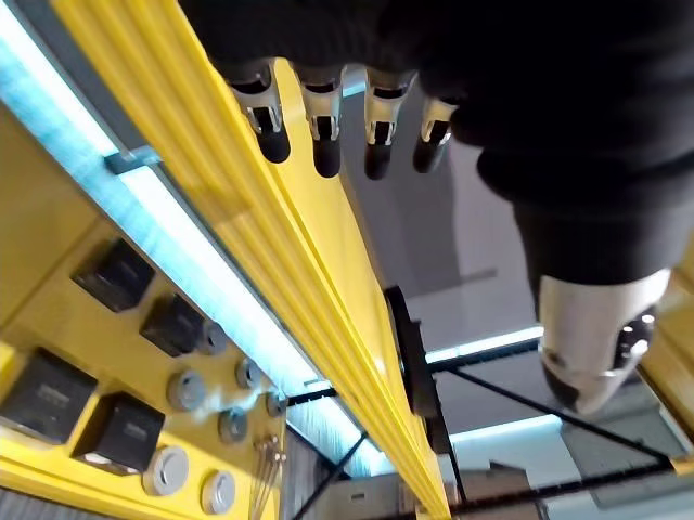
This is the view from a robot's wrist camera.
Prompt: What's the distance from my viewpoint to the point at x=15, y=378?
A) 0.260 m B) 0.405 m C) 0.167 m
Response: B)

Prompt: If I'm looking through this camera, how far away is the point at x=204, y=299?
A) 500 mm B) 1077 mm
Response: B)

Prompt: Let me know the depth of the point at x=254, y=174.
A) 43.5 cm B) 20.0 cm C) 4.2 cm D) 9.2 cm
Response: B)

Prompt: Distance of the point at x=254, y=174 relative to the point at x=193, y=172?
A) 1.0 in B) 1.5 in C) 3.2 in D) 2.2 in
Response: B)

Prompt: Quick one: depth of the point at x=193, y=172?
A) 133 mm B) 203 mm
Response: B)

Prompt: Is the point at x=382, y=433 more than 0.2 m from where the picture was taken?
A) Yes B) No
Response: A)

